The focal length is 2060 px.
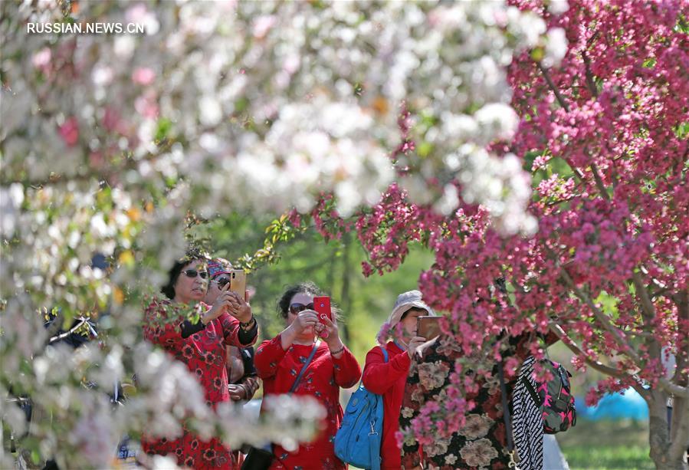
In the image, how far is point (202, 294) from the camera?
12.5m

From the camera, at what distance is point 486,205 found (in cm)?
843

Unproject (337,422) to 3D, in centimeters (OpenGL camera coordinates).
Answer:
(-4, -117, -1284)

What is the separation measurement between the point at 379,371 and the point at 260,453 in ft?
3.13

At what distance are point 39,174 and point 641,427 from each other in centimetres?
4745

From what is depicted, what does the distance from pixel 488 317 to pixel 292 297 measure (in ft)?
16.2

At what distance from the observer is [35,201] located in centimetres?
674

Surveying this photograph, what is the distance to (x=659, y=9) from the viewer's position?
9.24m

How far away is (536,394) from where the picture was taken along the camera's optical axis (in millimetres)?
11492

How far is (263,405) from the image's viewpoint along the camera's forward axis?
477 inches

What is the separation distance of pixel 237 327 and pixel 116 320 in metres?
5.71

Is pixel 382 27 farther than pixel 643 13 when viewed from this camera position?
No

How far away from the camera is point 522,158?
855 cm

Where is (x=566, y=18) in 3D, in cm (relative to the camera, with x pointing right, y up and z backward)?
(101, 99, -937)

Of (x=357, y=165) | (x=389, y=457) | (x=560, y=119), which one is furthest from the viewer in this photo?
(x=389, y=457)

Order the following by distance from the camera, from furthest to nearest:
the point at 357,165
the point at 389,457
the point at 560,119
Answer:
the point at 389,457 → the point at 560,119 → the point at 357,165

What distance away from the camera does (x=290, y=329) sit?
41.7 feet

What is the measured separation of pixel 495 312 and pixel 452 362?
6.51ft

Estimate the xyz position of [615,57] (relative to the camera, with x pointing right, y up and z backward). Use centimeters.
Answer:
(128, 84, -970)

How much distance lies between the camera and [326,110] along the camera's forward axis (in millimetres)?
6363

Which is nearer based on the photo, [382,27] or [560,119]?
[382,27]

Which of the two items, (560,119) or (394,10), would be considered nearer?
(394,10)

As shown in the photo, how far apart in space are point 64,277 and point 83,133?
37.1 inches
